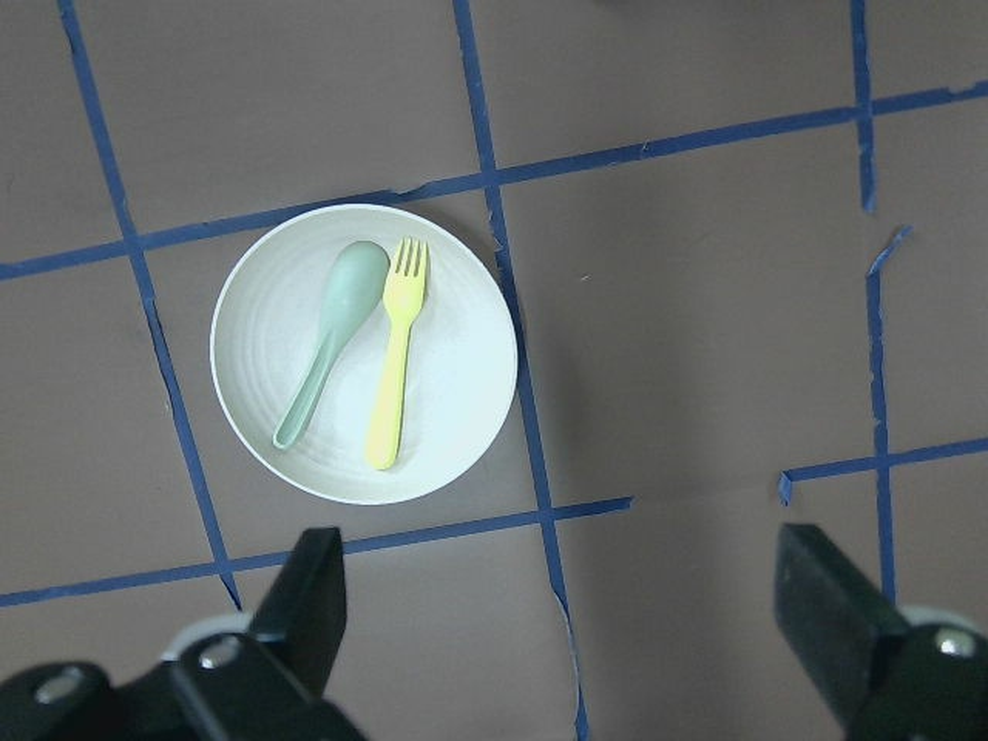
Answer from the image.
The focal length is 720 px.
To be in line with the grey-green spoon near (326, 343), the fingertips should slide 138 millimeters left.
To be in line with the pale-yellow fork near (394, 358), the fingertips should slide 93 millimeters left.
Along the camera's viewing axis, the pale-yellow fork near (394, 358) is 480 millimeters out.
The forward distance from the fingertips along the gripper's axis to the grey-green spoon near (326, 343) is 319 millimeters.
